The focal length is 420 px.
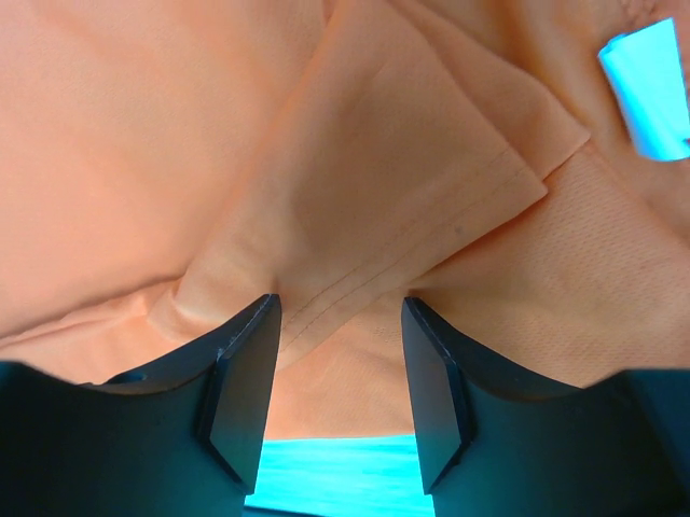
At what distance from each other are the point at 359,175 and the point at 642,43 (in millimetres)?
71

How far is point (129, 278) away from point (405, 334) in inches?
5.73

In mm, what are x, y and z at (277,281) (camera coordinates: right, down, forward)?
(-25, 9, 152)

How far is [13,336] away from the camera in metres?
0.297

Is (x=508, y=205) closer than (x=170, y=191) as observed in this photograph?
Yes

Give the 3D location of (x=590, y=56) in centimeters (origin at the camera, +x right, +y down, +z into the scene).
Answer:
(5.7, -4.7, 9.7)

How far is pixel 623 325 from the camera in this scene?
0.127 metres

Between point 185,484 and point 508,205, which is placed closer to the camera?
point 185,484

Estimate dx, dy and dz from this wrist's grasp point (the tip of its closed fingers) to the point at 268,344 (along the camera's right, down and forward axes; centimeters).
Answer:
(-2.1, 0.8, -2.0)

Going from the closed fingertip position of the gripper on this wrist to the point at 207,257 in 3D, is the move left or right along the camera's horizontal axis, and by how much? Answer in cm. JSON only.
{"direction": "left", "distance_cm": 4.9}

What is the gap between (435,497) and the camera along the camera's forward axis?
0.099 metres

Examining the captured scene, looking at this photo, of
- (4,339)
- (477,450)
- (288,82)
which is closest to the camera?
(477,450)

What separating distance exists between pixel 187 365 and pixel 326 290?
0.222 ft

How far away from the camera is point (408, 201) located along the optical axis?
11.9 cm

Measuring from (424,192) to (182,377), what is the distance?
7.6 centimetres

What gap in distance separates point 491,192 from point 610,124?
0.032 meters

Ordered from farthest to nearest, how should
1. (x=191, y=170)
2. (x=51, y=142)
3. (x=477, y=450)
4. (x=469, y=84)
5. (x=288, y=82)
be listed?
(x=51, y=142)
(x=191, y=170)
(x=288, y=82)
(x=469, y=84)
(x=477, y=450)

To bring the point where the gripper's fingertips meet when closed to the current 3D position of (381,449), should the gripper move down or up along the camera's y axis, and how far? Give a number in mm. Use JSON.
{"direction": "down", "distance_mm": 76}

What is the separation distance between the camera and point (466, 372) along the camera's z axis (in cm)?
8.1

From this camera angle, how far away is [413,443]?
194 mm

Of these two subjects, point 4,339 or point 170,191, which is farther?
point 4,339

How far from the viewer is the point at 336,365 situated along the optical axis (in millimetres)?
185

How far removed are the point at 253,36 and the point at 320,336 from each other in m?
0.105

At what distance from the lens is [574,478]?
45mm

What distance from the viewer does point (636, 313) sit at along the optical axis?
0.122 m

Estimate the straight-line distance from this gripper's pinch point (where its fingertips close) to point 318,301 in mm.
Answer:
8

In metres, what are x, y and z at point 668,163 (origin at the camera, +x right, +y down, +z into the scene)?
(0.079, -0.023, 0.103)
